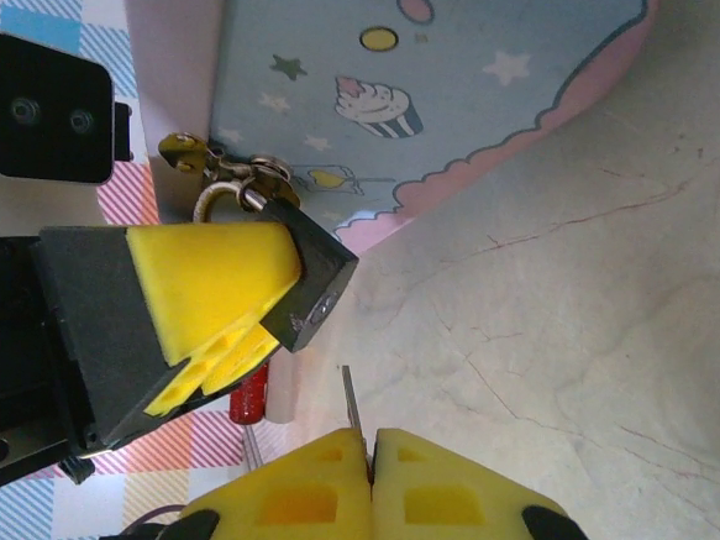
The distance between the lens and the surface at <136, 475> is 68.5 centimetres.
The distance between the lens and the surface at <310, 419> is 35.3 centimetres.
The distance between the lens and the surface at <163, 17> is 9.7 centimetres.
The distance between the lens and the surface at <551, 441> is 12.3 centimetres.
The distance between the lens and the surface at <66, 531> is 65.6 centimetres.
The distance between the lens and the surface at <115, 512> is 67.8 centimetres.
